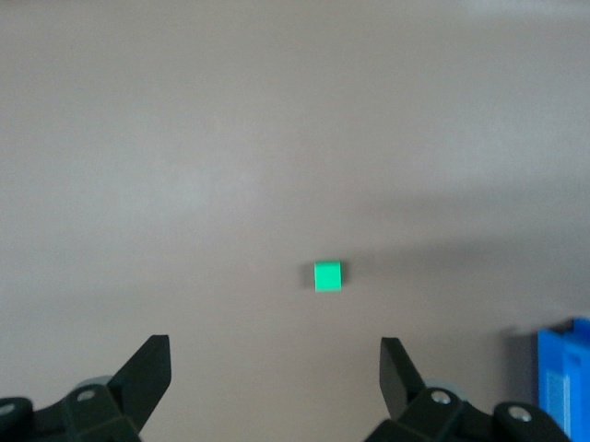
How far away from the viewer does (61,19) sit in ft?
1.63

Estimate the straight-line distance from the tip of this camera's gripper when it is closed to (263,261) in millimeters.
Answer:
344

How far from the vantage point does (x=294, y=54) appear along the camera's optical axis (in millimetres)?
490

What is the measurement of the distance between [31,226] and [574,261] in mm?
773

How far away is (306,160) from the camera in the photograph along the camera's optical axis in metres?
0.50

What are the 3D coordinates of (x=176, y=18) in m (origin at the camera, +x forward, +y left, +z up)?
(0.493, 0.169, 0.287)

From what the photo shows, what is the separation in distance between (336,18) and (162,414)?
617 mm

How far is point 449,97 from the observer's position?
0.49 meters

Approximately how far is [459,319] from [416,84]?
335mm

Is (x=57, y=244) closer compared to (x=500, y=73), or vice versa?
(x=500, y=73)

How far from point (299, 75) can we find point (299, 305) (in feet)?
1.05

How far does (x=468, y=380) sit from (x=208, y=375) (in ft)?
1.23

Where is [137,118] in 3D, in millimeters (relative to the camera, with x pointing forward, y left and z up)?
(501, 226, 151)

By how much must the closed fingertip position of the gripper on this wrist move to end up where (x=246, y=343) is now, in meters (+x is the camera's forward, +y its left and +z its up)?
(0.348, 0.063, -0.108)

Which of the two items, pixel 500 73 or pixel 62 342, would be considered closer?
pixel 500 73

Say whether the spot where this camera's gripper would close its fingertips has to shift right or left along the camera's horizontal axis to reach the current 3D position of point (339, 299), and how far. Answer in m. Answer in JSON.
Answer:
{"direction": "right", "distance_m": 0.070}

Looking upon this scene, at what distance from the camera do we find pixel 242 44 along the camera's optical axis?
0.49m

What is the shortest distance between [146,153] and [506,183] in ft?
1.66

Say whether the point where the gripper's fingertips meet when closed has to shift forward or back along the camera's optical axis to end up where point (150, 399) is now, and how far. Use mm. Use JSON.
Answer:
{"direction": "back", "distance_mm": 32}

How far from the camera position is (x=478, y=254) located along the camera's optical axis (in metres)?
0.50

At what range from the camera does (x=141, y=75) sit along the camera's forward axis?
0.50 metres

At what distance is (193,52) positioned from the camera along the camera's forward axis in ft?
1.62

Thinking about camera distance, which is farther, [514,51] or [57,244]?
[57,244]

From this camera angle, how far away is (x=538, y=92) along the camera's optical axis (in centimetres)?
48.2

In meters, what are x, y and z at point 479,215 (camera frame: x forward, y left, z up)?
(0.494, -0.253, 0.012)
